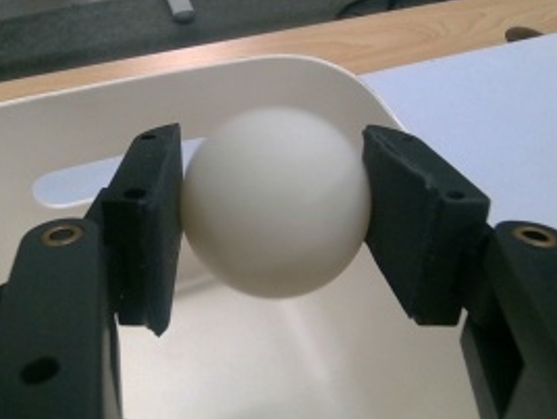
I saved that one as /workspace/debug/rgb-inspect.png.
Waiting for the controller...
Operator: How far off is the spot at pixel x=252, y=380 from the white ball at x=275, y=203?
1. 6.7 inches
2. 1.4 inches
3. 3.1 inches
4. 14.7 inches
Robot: 1.
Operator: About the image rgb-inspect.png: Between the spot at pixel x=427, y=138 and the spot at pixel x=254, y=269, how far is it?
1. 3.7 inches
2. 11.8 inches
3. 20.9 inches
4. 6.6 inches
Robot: 2.
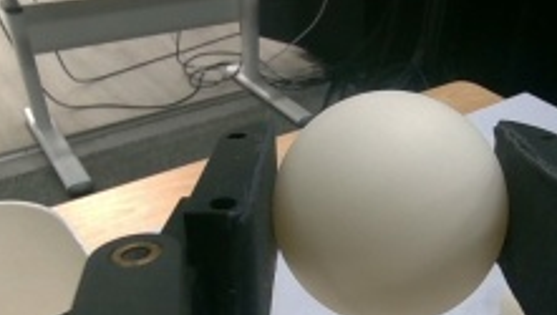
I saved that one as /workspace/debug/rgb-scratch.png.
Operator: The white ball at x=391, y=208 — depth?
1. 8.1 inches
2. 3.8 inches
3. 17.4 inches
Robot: 2.
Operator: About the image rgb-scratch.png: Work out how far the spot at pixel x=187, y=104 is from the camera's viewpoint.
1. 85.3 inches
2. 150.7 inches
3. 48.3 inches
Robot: 1.
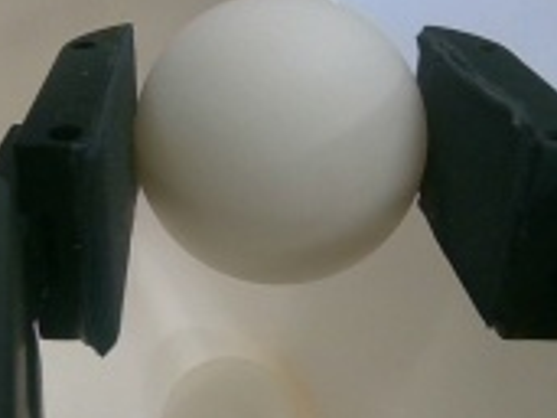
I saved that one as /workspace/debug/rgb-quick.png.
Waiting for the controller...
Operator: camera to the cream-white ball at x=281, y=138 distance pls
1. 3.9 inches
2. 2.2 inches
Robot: 1.
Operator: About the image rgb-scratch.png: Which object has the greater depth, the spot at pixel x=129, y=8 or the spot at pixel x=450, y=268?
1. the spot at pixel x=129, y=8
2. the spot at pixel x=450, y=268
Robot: 1.
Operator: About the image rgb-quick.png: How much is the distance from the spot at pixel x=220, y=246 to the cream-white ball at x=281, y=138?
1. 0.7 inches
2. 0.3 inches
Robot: 1.
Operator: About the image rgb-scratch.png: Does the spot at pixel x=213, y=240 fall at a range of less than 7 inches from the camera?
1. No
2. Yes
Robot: 2.
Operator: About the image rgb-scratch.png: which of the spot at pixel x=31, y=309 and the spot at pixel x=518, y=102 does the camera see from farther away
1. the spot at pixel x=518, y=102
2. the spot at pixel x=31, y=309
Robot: 1.
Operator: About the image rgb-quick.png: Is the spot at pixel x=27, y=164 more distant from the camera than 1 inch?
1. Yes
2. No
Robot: 1.
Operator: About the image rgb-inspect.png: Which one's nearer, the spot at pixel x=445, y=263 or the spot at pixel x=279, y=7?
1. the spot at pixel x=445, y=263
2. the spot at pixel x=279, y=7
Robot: 1.
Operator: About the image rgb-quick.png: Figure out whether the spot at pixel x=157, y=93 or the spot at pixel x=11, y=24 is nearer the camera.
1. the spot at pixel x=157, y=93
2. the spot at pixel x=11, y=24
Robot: 1.
